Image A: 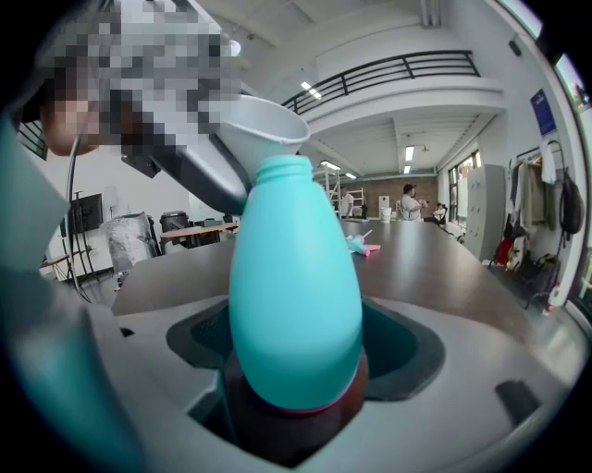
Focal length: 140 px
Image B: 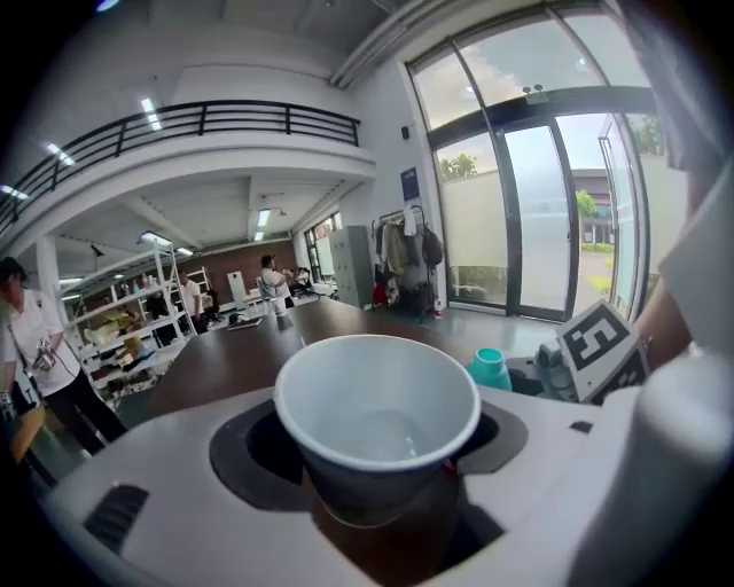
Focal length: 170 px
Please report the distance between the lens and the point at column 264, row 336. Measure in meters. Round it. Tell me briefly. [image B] Around 0.57 m.
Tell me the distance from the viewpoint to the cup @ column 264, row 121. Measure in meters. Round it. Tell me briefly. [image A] 0.10 m.
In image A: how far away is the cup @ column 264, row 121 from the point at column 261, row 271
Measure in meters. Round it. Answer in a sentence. The distance is about 0.12 m.
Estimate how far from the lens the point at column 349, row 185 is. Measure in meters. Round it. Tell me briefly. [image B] Maybe 2.85 m.
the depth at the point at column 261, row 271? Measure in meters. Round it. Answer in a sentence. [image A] It's about 0.05 m away.
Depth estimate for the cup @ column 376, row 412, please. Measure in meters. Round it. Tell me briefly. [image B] Roughly 0.10 m from the viewpoint.
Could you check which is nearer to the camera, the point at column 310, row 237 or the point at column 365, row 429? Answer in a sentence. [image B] That's the point at column 365, row 429.
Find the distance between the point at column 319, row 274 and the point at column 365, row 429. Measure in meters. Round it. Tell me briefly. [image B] approx 5.03 m
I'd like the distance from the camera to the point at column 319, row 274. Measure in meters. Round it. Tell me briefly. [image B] Approximately 4.86 m.
